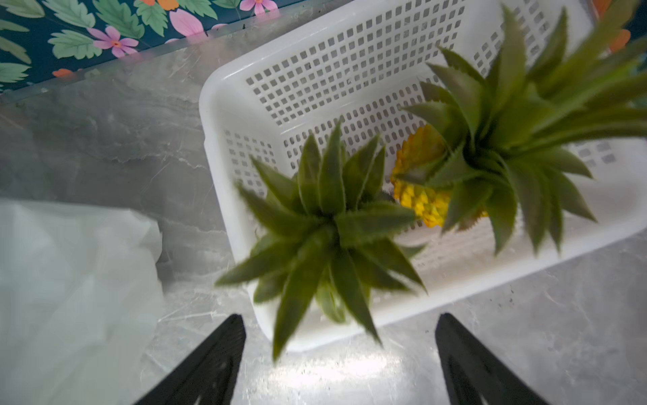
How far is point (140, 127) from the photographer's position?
1.205 feet

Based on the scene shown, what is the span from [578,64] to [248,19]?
0.416 m

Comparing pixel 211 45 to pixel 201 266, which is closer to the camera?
pixel 201 266

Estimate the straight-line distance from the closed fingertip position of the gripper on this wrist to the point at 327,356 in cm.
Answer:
24.8

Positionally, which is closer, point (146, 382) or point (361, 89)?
point (361, 89)

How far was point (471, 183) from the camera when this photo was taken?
0.416ft

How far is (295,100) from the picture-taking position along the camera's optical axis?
0.281 meters

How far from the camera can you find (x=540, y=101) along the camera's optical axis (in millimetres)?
92

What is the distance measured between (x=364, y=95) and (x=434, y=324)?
0.288 meters

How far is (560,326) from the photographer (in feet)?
0.868

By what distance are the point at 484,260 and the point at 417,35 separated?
0.756 feet

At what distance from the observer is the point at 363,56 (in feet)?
0.842

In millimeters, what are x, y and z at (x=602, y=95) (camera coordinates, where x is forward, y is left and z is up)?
(92, -110, 39)

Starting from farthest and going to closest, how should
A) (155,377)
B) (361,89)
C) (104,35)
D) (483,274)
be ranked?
(104,35), (155,377), (361,89), (483,274)

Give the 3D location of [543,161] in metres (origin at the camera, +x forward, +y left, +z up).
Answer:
(0.118, -0.109, 0.017)

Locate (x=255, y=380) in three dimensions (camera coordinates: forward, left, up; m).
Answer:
(0.307, 0.106, -0.231)

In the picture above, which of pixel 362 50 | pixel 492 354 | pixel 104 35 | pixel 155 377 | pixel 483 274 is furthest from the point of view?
pixel 104 35

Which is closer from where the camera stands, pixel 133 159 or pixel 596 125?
pixel 596 125

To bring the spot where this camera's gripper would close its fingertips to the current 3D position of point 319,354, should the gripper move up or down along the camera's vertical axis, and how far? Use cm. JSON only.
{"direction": "down", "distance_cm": 14.3}

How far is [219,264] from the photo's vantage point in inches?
12.90

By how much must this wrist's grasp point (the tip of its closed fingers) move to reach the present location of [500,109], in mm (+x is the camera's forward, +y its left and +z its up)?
(14, -80, 90)

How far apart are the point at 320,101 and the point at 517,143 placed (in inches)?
9.20

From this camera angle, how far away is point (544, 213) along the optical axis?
9.9cm

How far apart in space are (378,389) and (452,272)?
0.618 feet

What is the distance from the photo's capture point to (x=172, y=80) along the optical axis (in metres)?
0.367

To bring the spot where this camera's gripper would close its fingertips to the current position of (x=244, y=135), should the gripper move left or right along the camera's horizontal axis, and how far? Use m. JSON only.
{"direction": "left", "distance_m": 0.105}

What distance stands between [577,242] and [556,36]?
0.157 m
